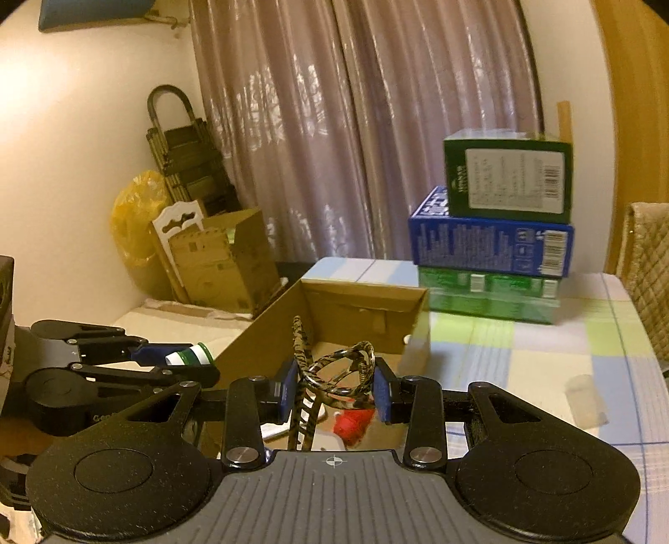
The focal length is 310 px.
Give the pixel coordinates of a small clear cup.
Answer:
(586, 398)

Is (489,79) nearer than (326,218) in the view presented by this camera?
Yes

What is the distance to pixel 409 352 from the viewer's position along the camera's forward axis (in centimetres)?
33.0

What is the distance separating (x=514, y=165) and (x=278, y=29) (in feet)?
5.376

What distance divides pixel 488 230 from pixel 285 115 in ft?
4.843

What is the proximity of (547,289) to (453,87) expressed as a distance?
3.772ft

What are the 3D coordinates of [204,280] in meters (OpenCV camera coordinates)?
(-0.580, -0.041, 1.330)

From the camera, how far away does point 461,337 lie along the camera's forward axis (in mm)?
501

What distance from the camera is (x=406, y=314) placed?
44.8 centimetres

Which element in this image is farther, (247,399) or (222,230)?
(222,230)

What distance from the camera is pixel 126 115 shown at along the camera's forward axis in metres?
1.274

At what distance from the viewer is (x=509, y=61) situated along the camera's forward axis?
3.103 ft

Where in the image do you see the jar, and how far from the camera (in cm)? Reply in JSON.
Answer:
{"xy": [192, 355], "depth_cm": 22.0}

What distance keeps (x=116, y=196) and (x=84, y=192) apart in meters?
0.202

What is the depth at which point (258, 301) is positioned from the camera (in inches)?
53.93

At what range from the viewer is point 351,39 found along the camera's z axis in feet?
3.641

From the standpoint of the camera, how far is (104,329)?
8.03 inches

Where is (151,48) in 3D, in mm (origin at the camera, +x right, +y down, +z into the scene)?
(-1123, -1494, 1254)

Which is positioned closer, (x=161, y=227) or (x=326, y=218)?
(x=161, y=227)
